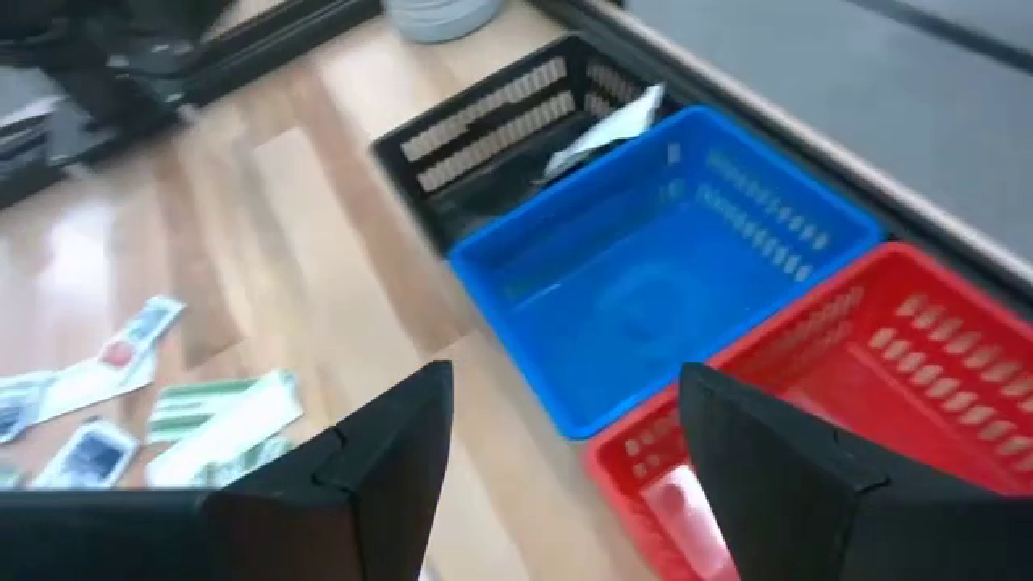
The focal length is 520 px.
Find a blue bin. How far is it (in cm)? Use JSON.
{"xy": [654, 255], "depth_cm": 28.8}
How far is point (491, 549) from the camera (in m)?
0.229
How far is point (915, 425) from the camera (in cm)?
21.6
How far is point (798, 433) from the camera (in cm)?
7.2
